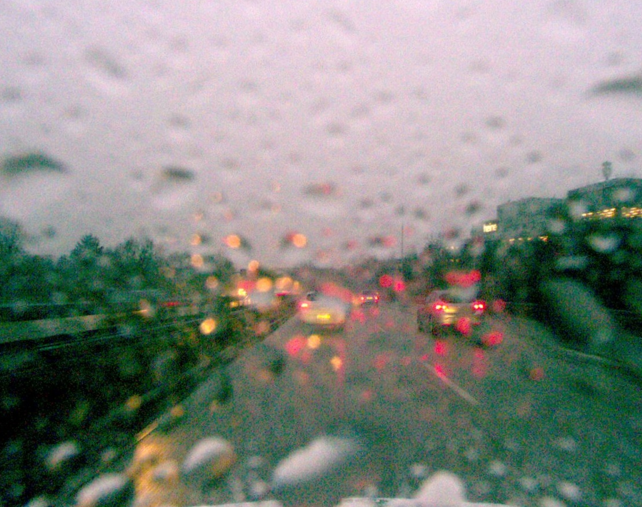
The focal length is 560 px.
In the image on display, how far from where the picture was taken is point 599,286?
2671 cm

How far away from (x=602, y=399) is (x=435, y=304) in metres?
10.5

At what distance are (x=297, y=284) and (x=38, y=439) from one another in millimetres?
14382

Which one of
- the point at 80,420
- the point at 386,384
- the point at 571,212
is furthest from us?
the point at 571,212

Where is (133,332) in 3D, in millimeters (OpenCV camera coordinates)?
(-3461, 1475, 10529)

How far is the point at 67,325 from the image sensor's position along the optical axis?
819cm

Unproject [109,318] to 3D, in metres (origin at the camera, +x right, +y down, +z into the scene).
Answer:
(-3.52, 1.09, 9.54)

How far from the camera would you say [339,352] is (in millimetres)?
19638

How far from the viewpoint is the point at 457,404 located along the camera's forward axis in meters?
7.27

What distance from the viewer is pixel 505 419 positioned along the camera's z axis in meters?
6.41

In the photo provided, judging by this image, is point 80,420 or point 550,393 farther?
point 550,393

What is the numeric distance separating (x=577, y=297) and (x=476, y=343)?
538 inches

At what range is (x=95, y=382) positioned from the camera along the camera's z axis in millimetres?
8777

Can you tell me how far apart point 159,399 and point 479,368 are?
1205 centimetres

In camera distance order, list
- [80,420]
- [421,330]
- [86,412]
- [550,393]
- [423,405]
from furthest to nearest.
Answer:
[421,330], [550,393], [423,405], [86,412], [80,420]

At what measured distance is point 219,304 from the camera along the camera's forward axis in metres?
18.9

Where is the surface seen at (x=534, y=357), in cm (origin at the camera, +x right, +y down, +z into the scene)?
(468, 223, 1201)

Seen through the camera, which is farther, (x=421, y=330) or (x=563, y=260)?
(x=563, y=260)

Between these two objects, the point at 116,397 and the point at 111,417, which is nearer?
the point at 111,417

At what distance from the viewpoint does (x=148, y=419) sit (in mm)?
6727

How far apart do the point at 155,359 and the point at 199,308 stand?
4.70 meters

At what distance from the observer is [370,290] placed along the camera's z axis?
4820 cm

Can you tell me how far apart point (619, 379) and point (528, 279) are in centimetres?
2735
